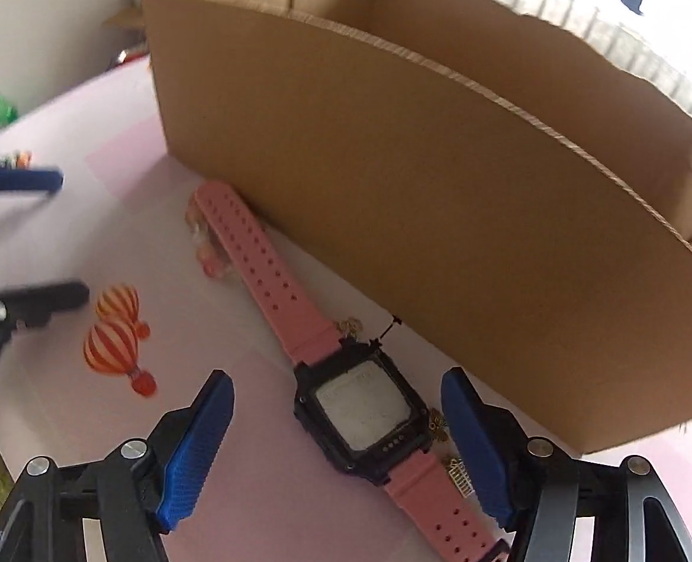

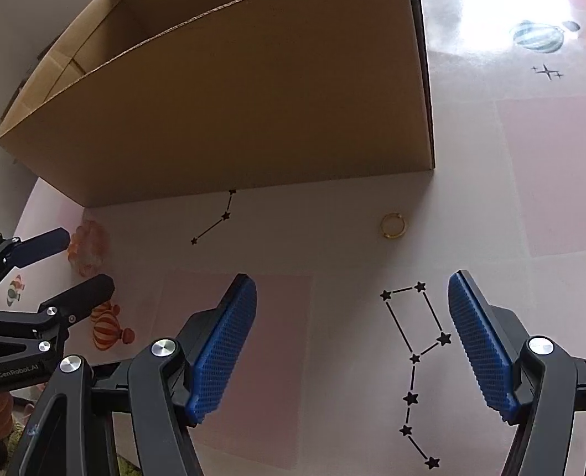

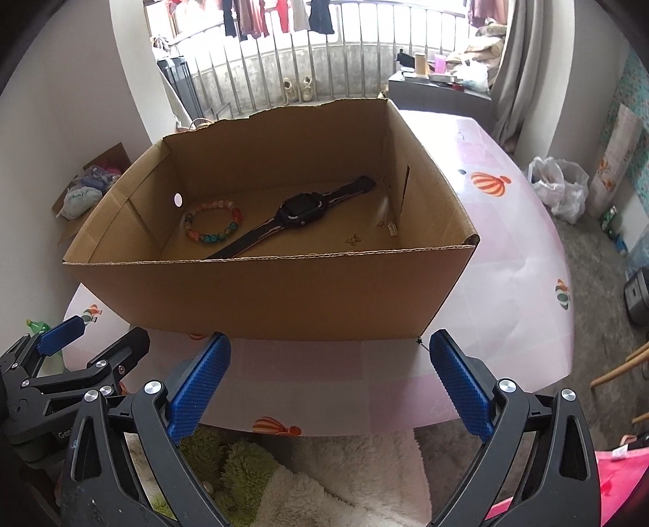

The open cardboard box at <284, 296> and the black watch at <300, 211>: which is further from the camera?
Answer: The black watch.
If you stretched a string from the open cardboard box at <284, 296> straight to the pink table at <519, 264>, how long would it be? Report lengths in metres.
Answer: 0.26 meters.
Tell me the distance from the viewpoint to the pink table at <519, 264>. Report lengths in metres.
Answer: 0.23 meters.
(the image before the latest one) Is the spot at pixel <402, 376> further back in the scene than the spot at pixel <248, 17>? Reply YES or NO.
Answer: YES.
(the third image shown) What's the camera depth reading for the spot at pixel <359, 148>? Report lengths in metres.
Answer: 0.29 meters.
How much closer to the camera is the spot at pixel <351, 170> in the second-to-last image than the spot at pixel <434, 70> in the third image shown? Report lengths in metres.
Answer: 0.81 meters.
